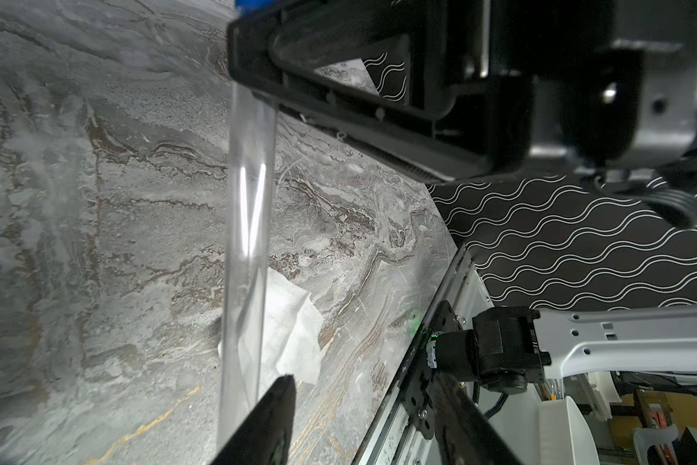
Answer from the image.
Question: How far ahead of the fingertips is the white tissue located at x=289, y=327, measured along the gripper's pointing direction?
Answer: Around 140 mm.

Question: Is the white tissue located at x=289, y=327 to the gripper's left or to its right?
Answer: Left.

